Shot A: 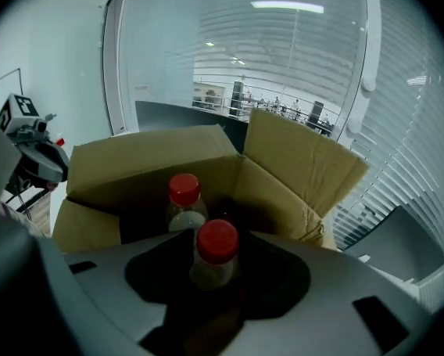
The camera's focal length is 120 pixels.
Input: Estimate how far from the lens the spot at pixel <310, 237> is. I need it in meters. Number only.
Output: 0.138
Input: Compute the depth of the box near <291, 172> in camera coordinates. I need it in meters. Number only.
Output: 0.151
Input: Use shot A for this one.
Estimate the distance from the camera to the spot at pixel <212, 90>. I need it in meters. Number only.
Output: 0.335
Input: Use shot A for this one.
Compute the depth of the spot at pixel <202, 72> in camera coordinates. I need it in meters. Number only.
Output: 0.315
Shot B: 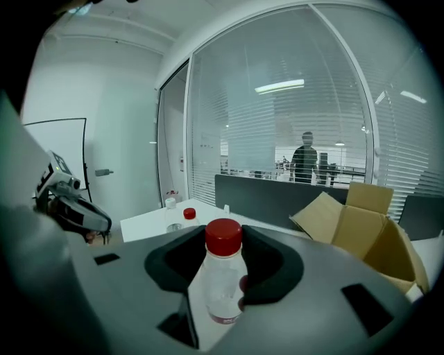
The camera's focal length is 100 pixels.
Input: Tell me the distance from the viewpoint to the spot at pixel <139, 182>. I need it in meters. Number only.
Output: 1.303
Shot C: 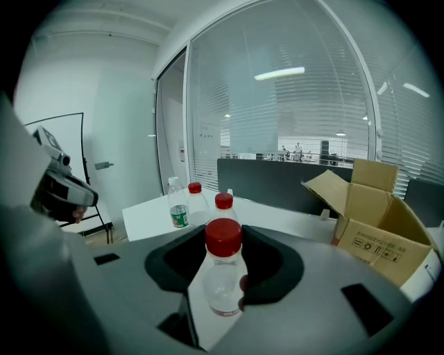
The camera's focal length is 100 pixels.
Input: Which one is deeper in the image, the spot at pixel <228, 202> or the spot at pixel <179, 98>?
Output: spot at pixel <179, 98>
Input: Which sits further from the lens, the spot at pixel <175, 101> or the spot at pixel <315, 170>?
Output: spot at pixel <175, 101>
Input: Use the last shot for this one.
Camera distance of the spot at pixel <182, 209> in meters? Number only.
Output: 0.309
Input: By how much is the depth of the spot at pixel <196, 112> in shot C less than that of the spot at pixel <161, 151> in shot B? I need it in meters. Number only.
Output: 0.974
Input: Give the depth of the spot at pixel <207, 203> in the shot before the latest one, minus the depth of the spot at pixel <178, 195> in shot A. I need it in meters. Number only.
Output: 0.717
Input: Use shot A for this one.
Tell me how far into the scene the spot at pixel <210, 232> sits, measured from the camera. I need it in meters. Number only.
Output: 0.087
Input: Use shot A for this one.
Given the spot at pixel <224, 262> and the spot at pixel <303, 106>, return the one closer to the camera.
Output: spot at pixel <224, 262>
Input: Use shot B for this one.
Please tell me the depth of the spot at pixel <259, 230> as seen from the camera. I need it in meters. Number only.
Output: 0.086
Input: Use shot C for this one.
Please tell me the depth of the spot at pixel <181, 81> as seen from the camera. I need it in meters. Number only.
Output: 1.836
